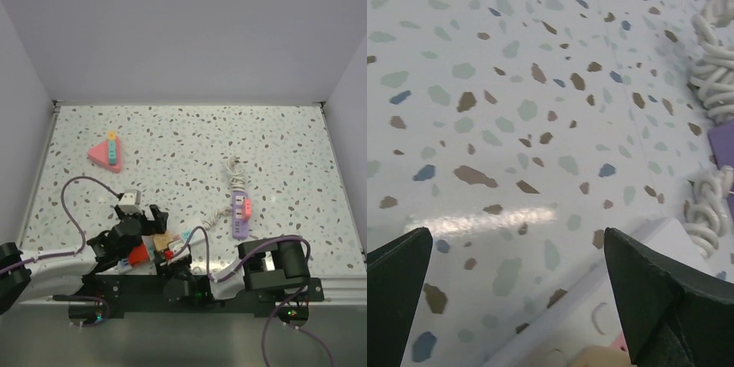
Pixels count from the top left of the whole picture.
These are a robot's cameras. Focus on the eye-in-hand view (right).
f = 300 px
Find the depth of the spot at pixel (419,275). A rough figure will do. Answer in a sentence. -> The spot at pixel (419,275) sits 13 centimetres from the camera.
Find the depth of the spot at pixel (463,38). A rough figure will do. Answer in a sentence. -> The spot at pixel (463,38) sits 24 centimetres from the camera.
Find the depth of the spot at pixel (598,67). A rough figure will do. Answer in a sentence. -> The spot at pixel (598,67) sits 30 centimetres from the camera.
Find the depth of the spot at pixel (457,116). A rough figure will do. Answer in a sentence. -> The spot at pixel (457,116) sits 21 centimetres from the camera.
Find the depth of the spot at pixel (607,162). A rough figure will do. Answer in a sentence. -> The spot at pixel (607,162) sits 26 centimetres from the camera.
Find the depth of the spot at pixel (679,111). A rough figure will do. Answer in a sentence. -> The spot at pixel (679,111) sits 33 centimetres from the camera.
